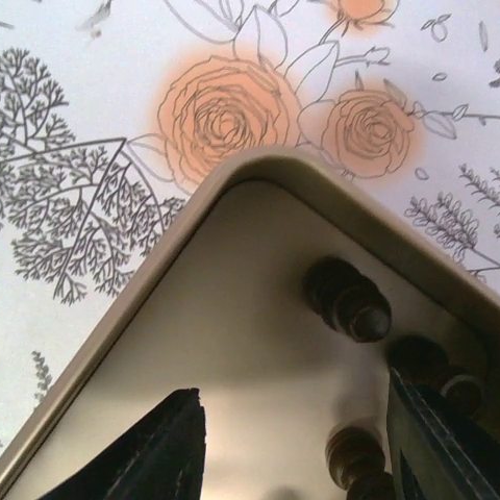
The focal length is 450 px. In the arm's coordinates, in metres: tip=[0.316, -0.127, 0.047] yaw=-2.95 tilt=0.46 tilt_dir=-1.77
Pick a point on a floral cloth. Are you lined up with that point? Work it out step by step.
Floral cloth: pixel (53, 114)
Spot straight below the gripper: (285, 370)
Offset right in the image ≈ -0.062 m
Offset up in the image ≈ 0.072 m
Image right, in the arm's axes = (cos(yaw), sin(yaw)) = (cos(-2.95), sin(-2.95)) = (-0.982, -0.190)
Image up, in the arm's axes = (-sin(yaw), cos(yaw)) = (0.190, -0.982)
Move = offset right · image right + offset up · image up = -0.062 · (-0.982, -0.190) + 0.072 · (0.190, -0.982) = (0.075, -0.059) m
Goal = tip + move = (0.316, -0.127) + (0.075, -0.059) = (0.391, -0.186) m
Distance to move = √(0.075² + (-0.059)²) = 0.095 m
Lined up (within 0.02 m)? 0.095 ≥ 0.02, so no
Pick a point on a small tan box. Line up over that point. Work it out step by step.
Small tan box: pixel (210, 327)
Spot straight below the gripper: (285, 370)
Offset right in the image ≈ -0.021 m
Offset up in the image ≈ 0.013 m
Image right, in the arm's axes = (cos(yaw), sin(yaw)) = (cos(-2.95), sin(-2.95)) = (-0.982, -0.190)
Image up, in the arm's axes = (-sin(yaw), cos(yaw)) = (0.190, -0.982)
Move = offset right · image right + offset up · image up = -0.021 · (-0.982, -0.190) + 0.013 · (0.190, -0.982) = (0.023, -0.009) m
Goal = tip + move = (0.316, -0.127) + (0.023, -0.009) = (0.339, -0.136) m
Distance to move = √(0.023² + (-0.009)²) = 0.025 m
Lined up already (within 0.02 m)? 0.025 ≥ 0.02, so no
